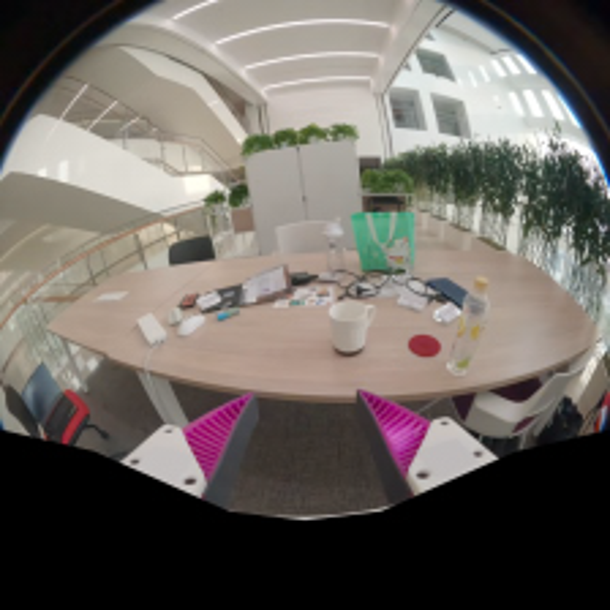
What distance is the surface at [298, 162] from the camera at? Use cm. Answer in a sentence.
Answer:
I'd estimate 283.8cm.
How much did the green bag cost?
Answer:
The photo can't tell me what the green bag cost.
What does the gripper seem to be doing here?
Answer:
It seems to be getting ready to handle something on the table, perhaps the mug, though nothing is held yet.
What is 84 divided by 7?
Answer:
It is 12.
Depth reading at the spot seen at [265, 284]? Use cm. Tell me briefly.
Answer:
96.0cm.
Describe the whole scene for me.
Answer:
A wooden table stands in a bright, modern indoor space, with a mug, bottles, a green bag, cables and papers spread over it. Chairs are placed around it, and there are leafy plants and white cabinets behind. Two gripper fingers with pink ribbed insides reach in from the bottom of the view.
